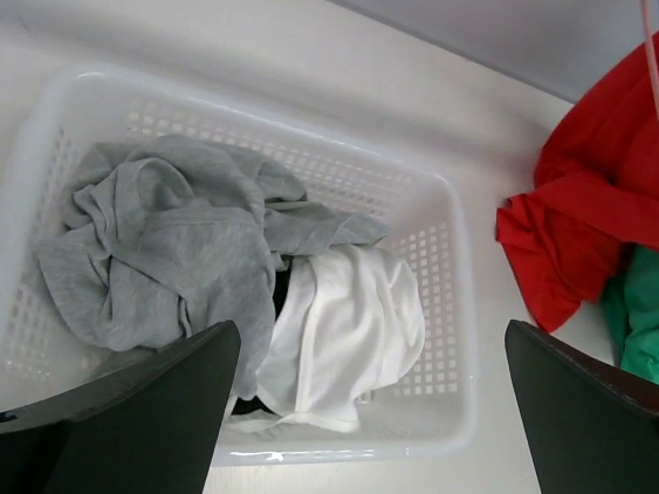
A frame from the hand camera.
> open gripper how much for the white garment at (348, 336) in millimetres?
113
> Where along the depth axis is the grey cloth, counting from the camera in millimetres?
295
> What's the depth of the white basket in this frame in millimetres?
409
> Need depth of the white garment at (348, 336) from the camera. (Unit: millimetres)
342
